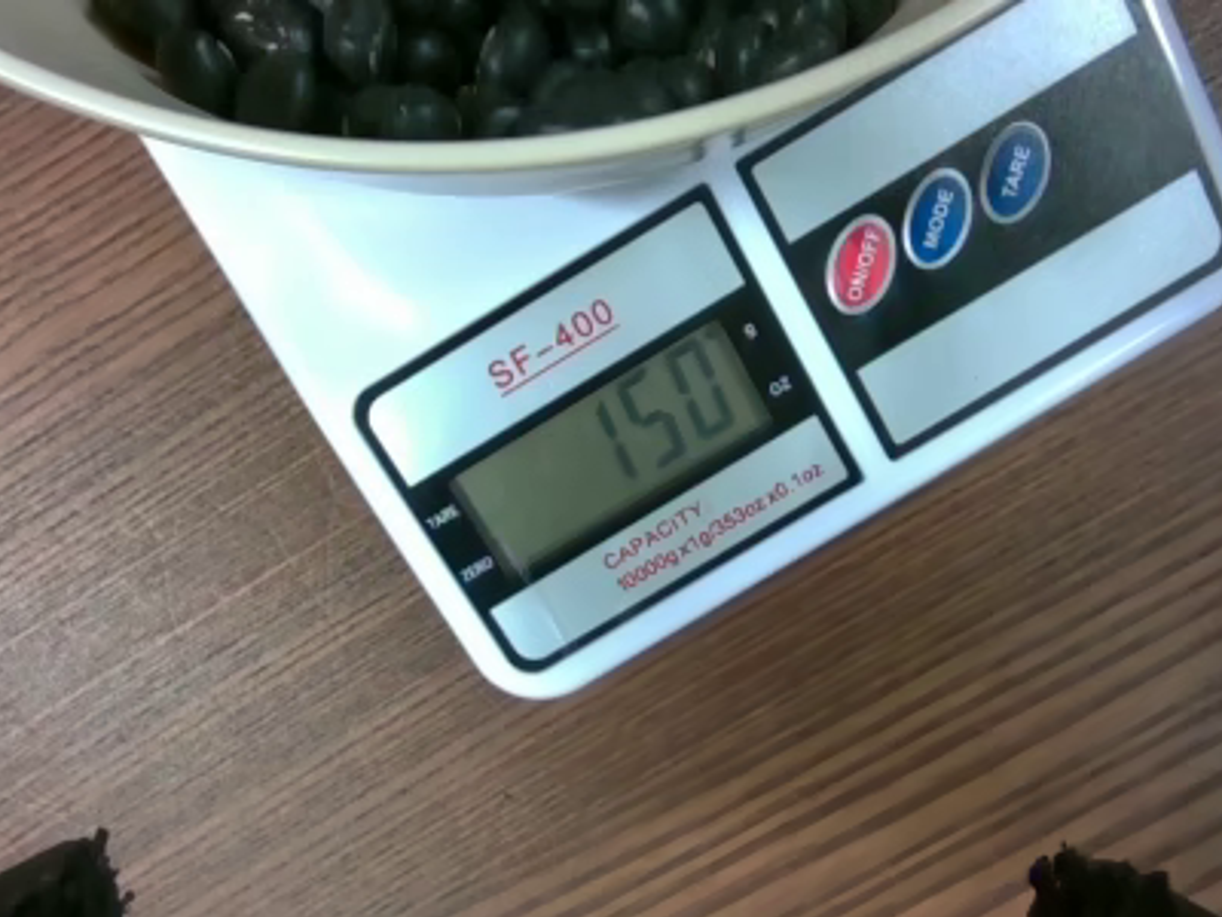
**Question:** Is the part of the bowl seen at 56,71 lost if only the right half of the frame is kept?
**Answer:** yes

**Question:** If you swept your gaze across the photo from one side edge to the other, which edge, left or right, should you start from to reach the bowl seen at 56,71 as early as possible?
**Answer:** left

